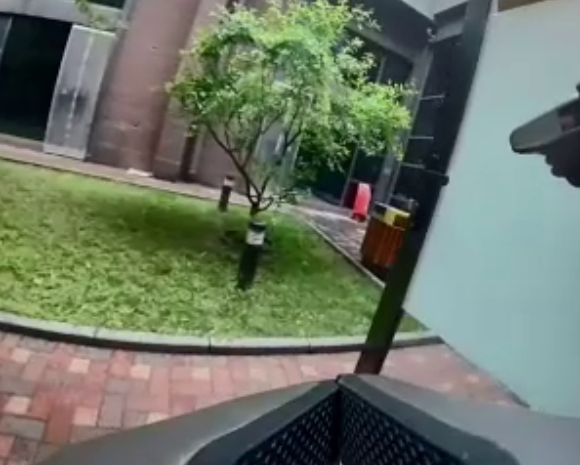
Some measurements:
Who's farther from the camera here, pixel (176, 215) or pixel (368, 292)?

pixel (176, 215)

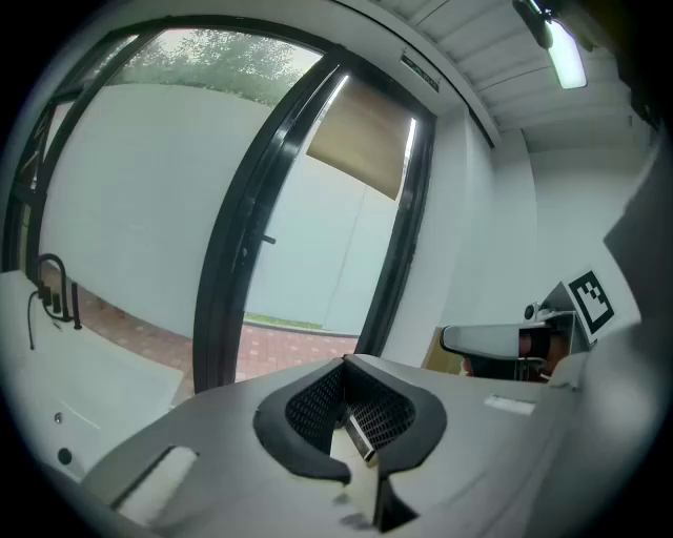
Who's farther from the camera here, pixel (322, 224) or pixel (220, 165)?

pixel (322, 224)

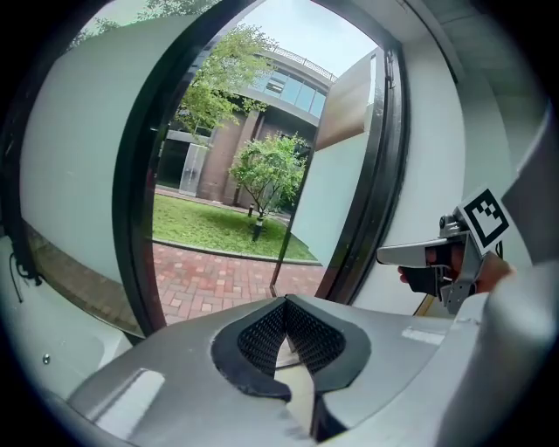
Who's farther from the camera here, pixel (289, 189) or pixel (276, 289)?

pixel (289, 189)

